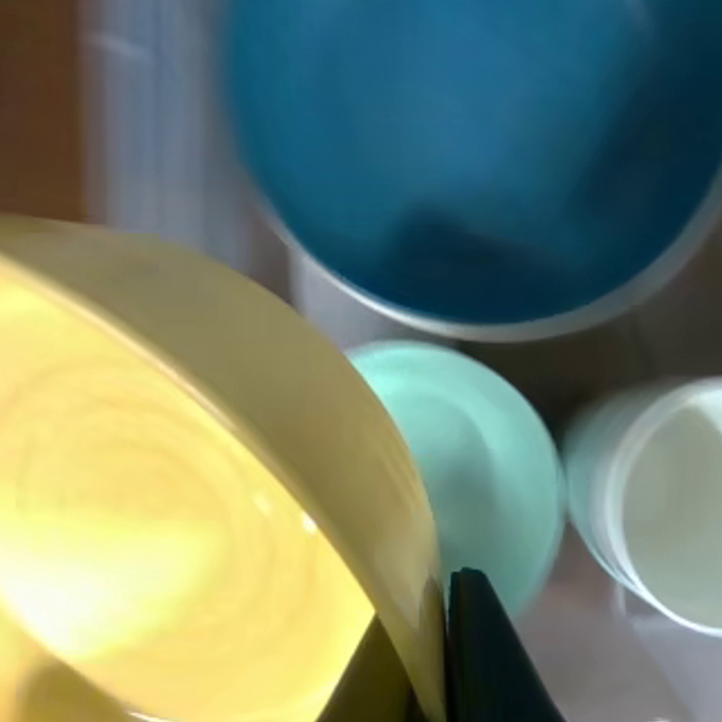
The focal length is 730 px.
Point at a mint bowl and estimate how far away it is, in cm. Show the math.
Location: (469, 451)
Edge pixels: (426, 344), (536, 592)
Span in the image = √((536 − 426)² + (592 − 344)²) = 271 px
Physical span ≈ 11.7 cm
Distance = focal length × physical span ÷ span in the image = 730 × 11.7 ÷ 271 = 31.5 cm
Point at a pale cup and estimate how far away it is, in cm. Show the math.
Location: (716, 503)
Edge pixels: (710, 377), (710, 635)
Span in the image = 635 − 377 = 258 px
Physical span ≈ 8.2 cm
Distance = focal length × physical span ÷ span in the image = 730 × 8.2 ÷ 258 = 23.2 cm
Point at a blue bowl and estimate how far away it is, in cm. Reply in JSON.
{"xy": [480, 115], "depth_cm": 32.8}
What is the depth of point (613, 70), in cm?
32.5
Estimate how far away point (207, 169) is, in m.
0.34
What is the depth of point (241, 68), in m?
0.28
